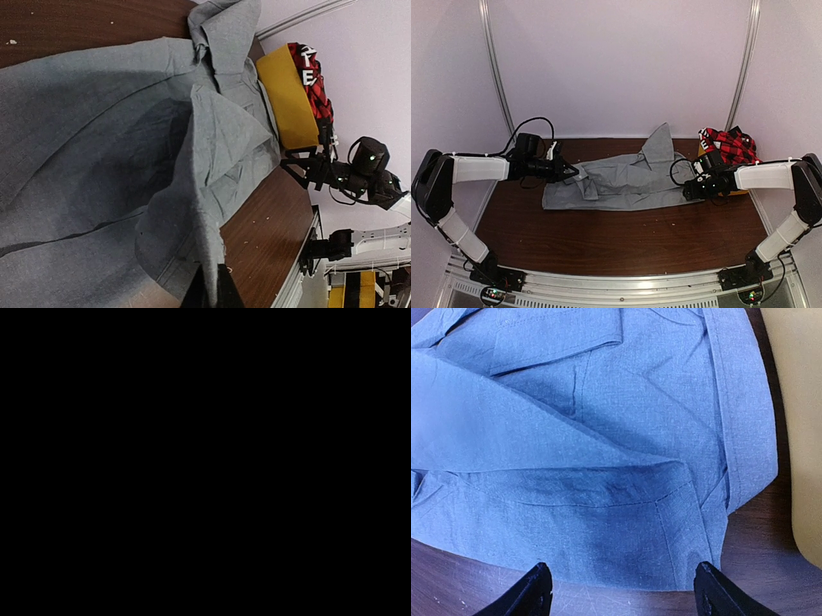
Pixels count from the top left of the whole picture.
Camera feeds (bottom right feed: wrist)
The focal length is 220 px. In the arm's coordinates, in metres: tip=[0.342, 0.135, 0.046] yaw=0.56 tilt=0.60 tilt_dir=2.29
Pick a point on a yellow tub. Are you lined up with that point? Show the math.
Yellow tub: at (796, 404)
Going straight down, the gripper lands at: (628, 562)
Gap right in the picture: about 0.111 m
Gap up in the picture: about 0.089 m
Picture right, in the arm's axes = (cos(yaw), sin(yaw)) = (cos(0.56), sin(0.56)) = (0.847, 0.531)
Picture up, in the arm's axes = (-sin(yaw), cos(yaw)) = (-0.531, 0.847)
Move = gap right * picture right + gap up * picture up = 0.111 * (0.847, 0.531) + 0.089 * (-0.531, 0.847) = (0.047, 0.134) m
New position = tip + move = (0.342, 0.135) + (0.047, 0.134) = (0.389, 0.269) m
Distance to move = sqrt(0.047^2 + 0.134^2) = 0.142 m
Lined up (within 0.02 m)? 0.142 >= 0.02, so no
